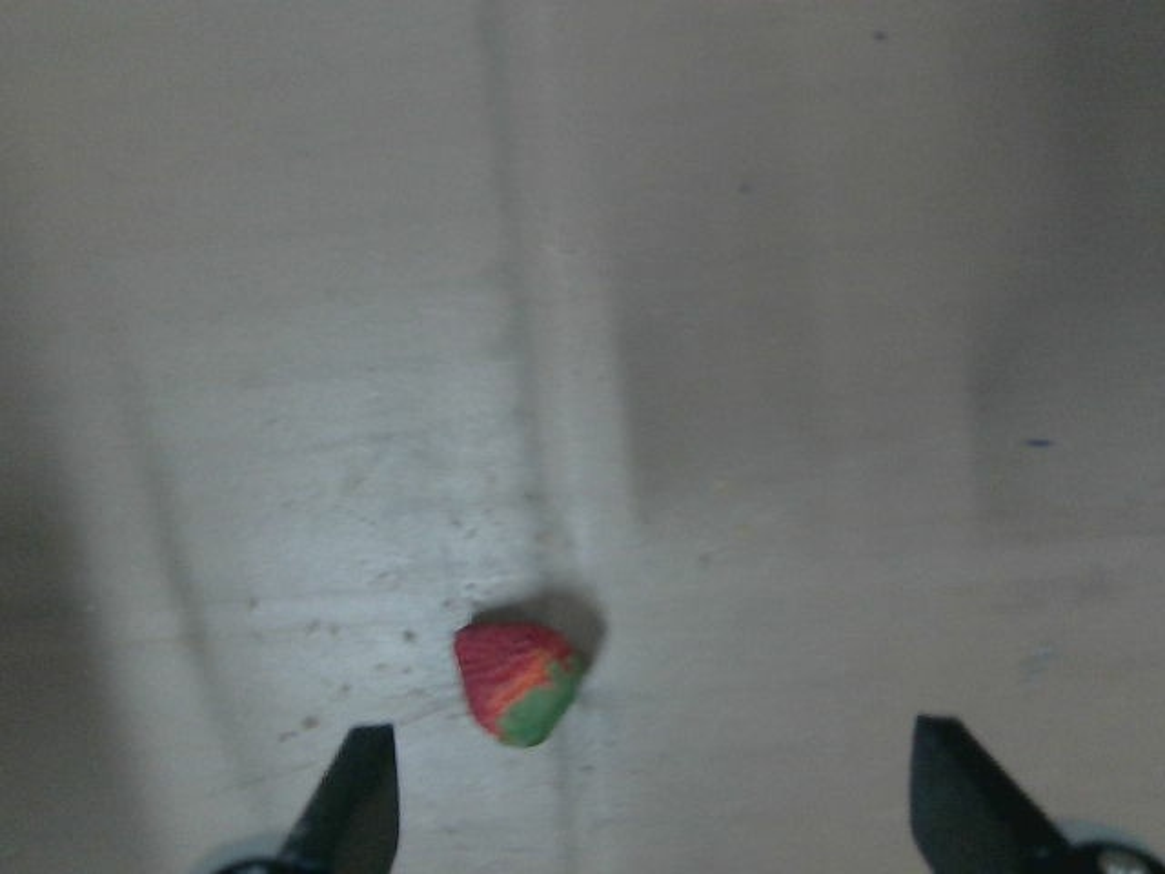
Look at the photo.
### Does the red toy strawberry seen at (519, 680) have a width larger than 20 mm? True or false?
true

